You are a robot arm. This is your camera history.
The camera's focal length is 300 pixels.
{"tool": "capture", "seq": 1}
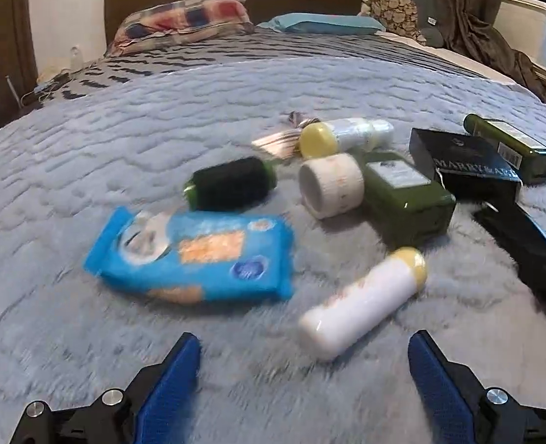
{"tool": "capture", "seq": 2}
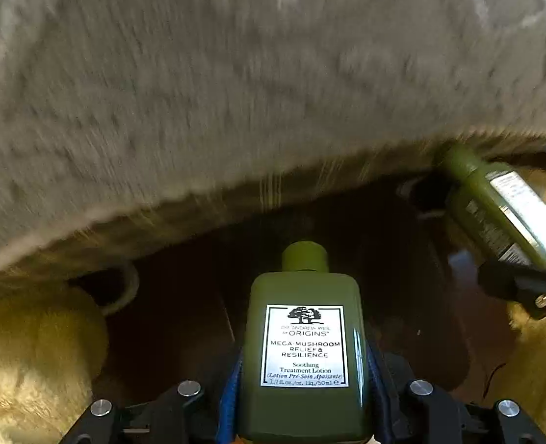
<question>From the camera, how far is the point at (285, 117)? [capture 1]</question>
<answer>29.2 cm</answer>
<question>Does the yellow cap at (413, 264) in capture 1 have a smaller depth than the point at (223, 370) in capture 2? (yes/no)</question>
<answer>no</answer>
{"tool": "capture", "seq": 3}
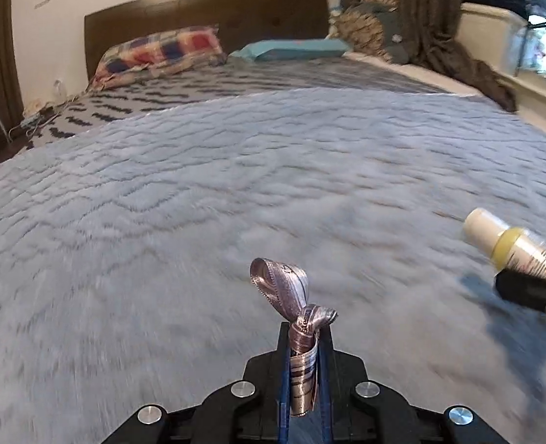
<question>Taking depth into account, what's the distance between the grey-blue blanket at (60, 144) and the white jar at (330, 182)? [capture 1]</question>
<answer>33.2 cm</answer>
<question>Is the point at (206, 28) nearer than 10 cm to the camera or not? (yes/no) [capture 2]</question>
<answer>yes</answer>
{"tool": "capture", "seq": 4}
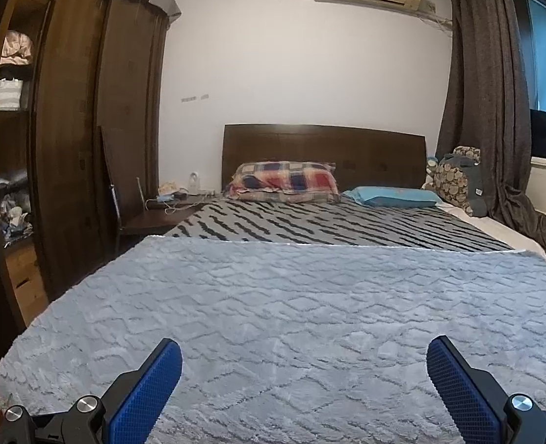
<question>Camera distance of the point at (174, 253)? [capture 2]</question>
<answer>43.3 cm</answer>
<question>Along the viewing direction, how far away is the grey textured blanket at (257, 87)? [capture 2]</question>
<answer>9.7 cm</answer>
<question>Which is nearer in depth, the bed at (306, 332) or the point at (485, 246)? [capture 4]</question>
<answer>the bed at (306, 332)</answer>
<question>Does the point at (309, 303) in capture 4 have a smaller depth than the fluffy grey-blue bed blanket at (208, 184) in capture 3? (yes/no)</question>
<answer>no</answer>
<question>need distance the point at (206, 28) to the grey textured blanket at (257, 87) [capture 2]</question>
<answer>3.0 cm</answer>
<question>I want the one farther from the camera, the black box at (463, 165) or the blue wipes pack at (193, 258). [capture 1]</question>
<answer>the black box</answer>
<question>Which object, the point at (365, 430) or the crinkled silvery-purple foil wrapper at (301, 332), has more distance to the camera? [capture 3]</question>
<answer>the crinkled silvery-purple foil wrapper at (301, 332)</answer>
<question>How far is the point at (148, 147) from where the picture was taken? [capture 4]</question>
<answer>215.0 cm</answer>
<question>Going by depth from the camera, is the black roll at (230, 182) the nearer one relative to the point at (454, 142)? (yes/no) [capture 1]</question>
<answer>yes</answer>
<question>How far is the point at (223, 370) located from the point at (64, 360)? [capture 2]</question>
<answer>23.1 cm</answer>
